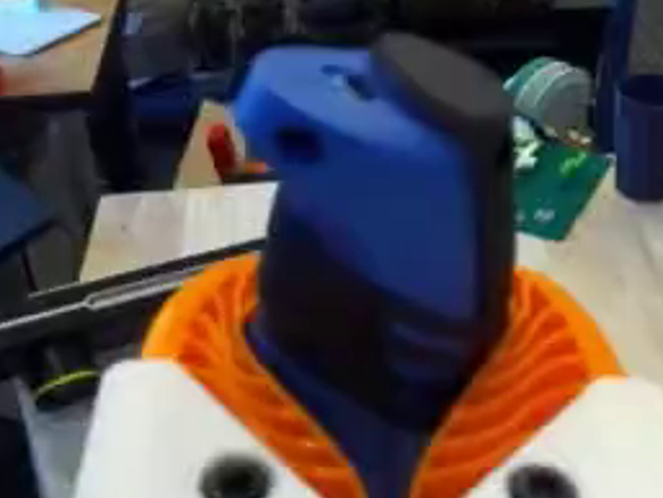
### Between pixel [483, 16] and pixel [367, 16], which is further from where the shot was taken?
Pixel [367, 16].

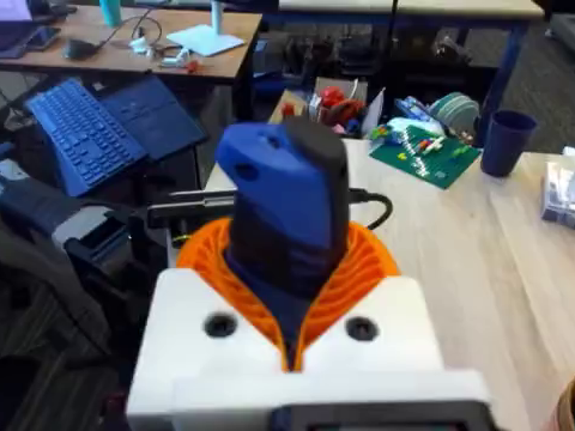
### Between pixel [175, 74] and pixel [173, 24], which is further from where the shot was taken?
Pixel [173, 24].

